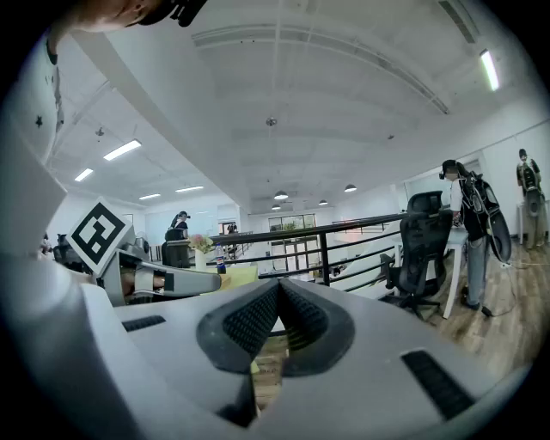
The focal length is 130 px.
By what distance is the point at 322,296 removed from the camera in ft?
0.24

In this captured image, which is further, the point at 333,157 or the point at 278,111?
the point at 333,157

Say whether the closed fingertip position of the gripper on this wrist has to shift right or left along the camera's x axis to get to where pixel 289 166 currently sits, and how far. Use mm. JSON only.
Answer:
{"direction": "right", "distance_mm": 432}

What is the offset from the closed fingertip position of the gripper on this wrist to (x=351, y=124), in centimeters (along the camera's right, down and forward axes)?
(205.8, -262.4, 278.9)

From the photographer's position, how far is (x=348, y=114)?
8.486ft

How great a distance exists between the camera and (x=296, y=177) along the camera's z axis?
5.61 metres

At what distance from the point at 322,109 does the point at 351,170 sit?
12.211ft

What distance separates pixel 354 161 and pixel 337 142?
1.62 metres

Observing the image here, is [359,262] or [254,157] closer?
[359,262]

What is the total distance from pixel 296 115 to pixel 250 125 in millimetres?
1156

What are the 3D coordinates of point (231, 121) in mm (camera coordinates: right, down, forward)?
(-1091, -2208, 2544)

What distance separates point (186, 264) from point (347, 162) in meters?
5.97

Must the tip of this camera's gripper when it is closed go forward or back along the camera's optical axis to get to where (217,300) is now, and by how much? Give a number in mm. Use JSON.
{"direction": "back", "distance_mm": 41}

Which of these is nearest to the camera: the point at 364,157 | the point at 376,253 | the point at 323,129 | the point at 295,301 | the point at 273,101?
the point at 295,301

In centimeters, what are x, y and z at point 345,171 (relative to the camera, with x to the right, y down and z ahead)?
(310.8, -204.9, 543.4)

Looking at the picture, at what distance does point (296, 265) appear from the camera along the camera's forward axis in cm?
743.4

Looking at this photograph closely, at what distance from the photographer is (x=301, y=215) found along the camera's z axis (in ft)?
26.25

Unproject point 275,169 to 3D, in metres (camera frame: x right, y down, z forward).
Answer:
(-0.102, -1.771, 4.819)

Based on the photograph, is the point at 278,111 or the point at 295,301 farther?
the point at 278,111

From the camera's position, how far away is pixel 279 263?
7.83 m

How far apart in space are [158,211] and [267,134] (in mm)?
5573

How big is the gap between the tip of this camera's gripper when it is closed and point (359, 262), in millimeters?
3395

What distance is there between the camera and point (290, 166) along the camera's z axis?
4752mm

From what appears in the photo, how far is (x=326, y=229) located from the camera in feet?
4.03

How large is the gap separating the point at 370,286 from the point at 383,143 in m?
4.93

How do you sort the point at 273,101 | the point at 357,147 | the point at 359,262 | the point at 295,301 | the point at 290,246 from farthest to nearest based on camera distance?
the point at 290,246 → the point at 357,147 → the point at 359,262 → the point at 273,101 → the point at 295,301

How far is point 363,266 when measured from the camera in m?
2.65
